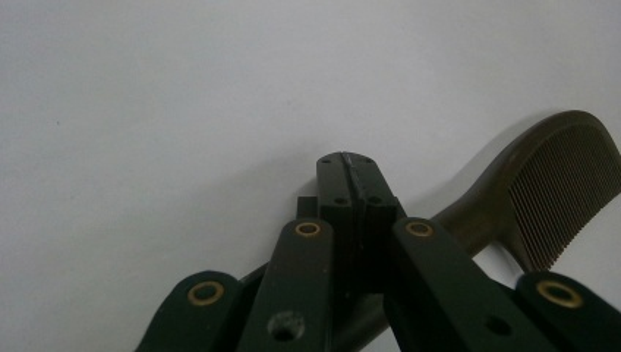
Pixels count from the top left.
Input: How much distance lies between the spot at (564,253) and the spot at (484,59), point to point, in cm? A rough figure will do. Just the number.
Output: 10
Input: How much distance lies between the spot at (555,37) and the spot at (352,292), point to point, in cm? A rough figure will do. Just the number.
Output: 20
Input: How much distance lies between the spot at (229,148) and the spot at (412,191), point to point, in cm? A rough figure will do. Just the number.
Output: 7
